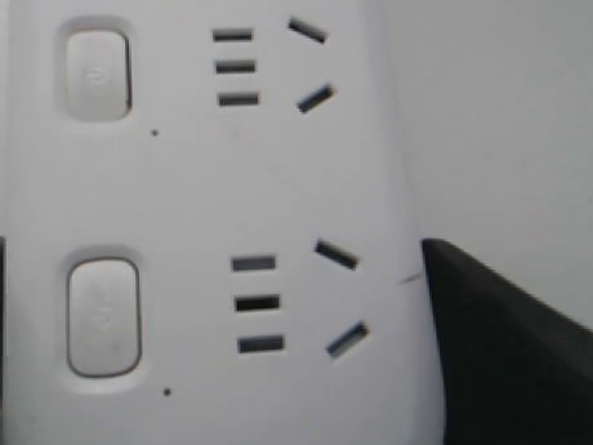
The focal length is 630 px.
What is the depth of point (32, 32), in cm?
11.6
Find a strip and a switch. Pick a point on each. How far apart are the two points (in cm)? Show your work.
Strip: pixel (192, 185), depth: about 11.2 cm
Switch: pixel (102, 315), depth: about 10.5 cm
Gap in the image plane: about 2.6 cm
Depth gap = 11.2 - 10.5 = 0.7 cm
Total distance = sqrt(gap in the image plane^2 + depth gap^2) = sqrt(2.6^2 + 0.7^2) = 2.7 cm
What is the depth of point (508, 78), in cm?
15.6
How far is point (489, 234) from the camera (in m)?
0.145
